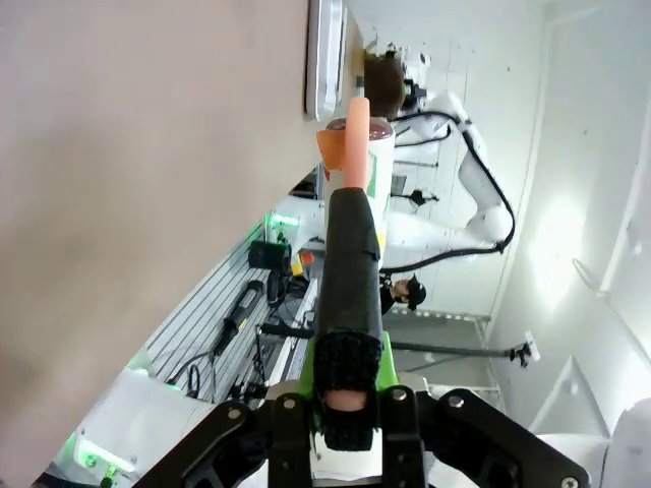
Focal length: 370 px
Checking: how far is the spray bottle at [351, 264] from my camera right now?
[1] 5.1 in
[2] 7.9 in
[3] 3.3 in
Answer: 1
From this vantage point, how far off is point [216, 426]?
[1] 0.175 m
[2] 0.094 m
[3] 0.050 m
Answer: 2
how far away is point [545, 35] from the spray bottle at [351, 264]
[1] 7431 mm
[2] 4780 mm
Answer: 2
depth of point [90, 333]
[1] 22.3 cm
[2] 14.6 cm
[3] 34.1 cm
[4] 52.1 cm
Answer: 1
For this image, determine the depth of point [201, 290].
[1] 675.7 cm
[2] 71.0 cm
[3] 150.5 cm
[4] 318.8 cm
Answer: 2
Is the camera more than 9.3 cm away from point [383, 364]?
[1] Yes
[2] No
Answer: 1
